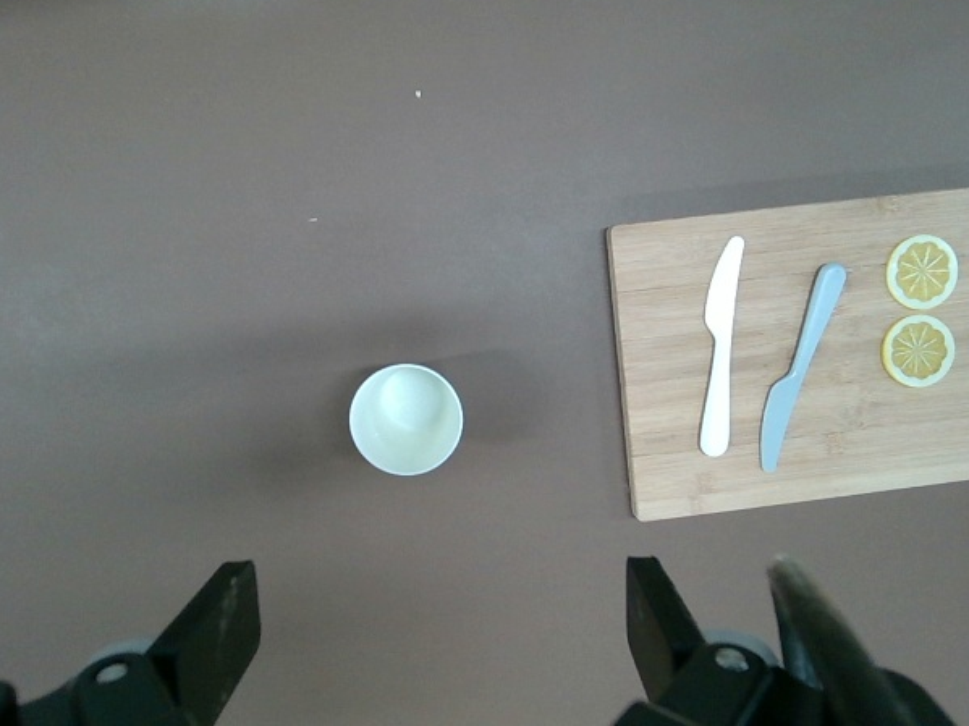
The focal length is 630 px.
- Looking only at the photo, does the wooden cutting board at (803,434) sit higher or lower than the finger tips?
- The wooden cutting board at (803,434) is higher in the photo.
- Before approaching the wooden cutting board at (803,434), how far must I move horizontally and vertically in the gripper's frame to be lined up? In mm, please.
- You'd move 270 mm to the right and 54 mm down.
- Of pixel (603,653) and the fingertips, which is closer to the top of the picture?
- The fingertips are closer to the top edge than pixel (603,653).
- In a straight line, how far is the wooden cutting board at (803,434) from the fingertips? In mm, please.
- 428 mm, roughly.
